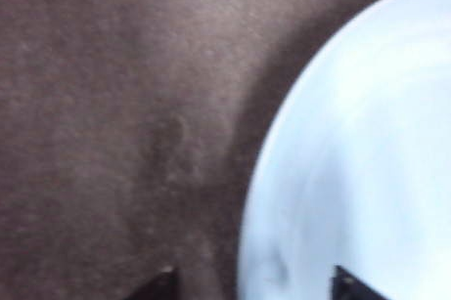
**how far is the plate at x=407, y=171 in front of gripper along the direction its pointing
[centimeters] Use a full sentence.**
Along where the gripper points, the separation between its tips and the plate at x=407, y=171 is 4.6 cm.

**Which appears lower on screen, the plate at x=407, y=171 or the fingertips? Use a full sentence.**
The fingertips are lower in the photo.

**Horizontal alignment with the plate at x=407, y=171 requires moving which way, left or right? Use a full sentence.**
The plate at x=407, y=171 is positioned to the gripper's right.

